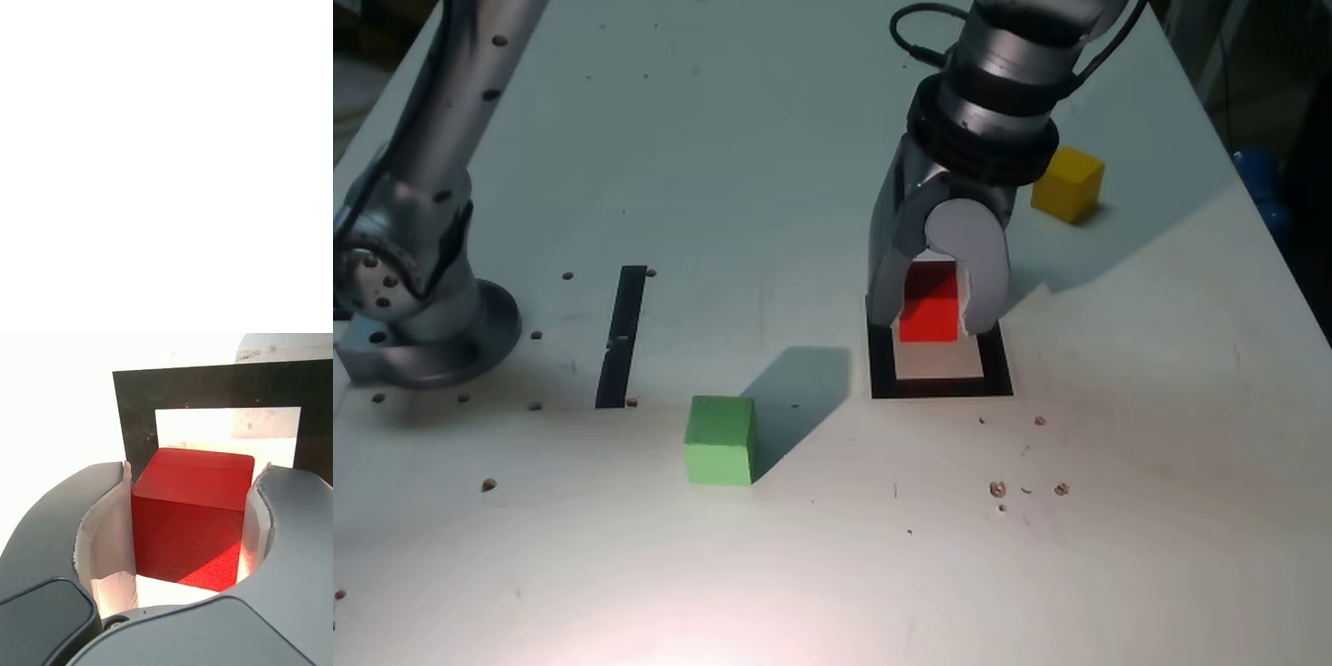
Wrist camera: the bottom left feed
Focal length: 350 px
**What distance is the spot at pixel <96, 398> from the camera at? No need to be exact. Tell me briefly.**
The estimated depth of the spot at pixel <96, 398> from the camera is 17 centimetres.

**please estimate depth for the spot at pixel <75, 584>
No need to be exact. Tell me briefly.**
From where the picture was taken, the spot at pixel <75, 584> is about 7 centimetres away.

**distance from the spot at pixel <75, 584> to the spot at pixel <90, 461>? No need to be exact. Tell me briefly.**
The distance from the spot at pixel <75, 584> to the spot at pixel <90, 461> is 12 centimetres.

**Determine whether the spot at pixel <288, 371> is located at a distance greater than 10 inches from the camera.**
no

